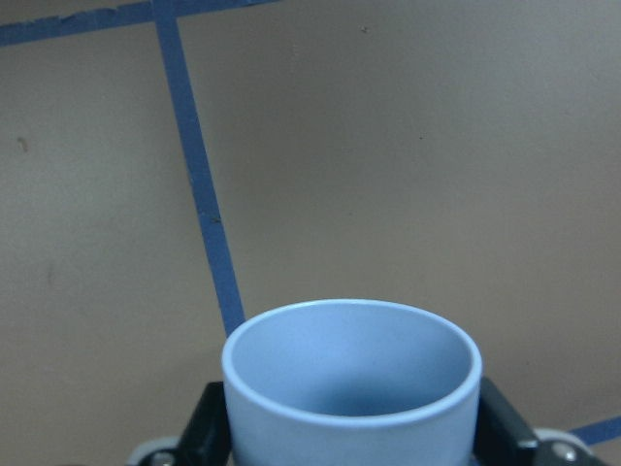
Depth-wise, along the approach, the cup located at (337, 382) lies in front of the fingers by 0.026m.
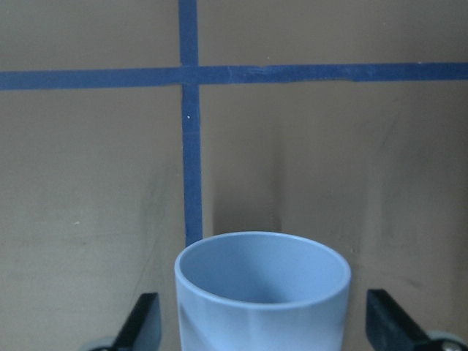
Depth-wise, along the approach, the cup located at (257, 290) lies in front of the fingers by 0.019m.
